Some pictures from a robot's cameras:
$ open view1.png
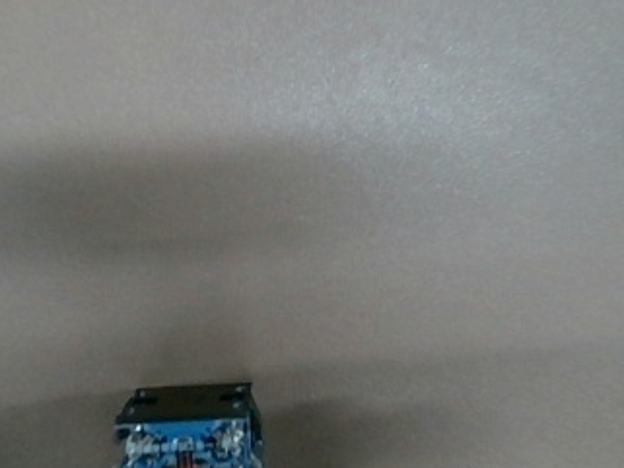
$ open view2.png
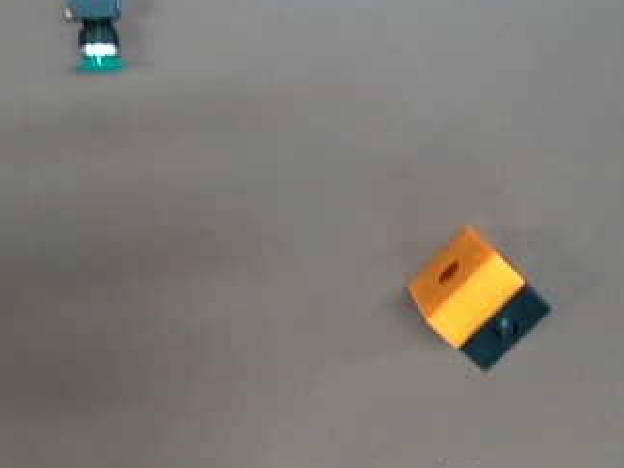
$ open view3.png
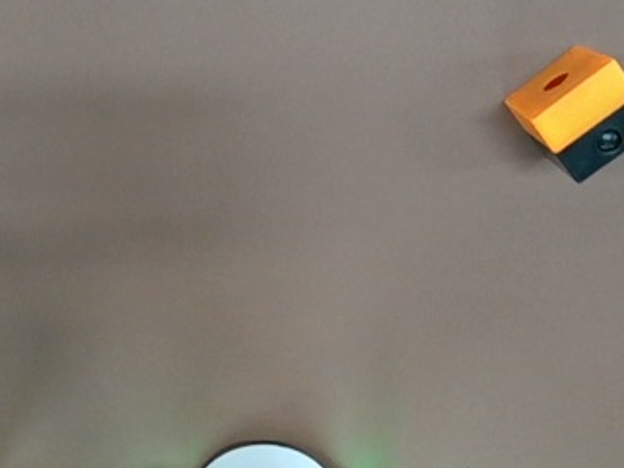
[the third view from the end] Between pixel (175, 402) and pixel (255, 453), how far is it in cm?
2.4
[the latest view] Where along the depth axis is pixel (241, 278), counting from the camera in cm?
67.8
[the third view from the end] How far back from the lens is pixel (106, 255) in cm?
20.2
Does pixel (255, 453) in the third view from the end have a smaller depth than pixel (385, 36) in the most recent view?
yes
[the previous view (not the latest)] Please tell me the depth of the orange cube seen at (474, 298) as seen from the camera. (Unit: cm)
56.3
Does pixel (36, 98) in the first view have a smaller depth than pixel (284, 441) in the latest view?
yes
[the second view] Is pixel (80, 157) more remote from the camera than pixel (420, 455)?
no
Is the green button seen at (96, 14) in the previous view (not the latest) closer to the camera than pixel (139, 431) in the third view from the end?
no
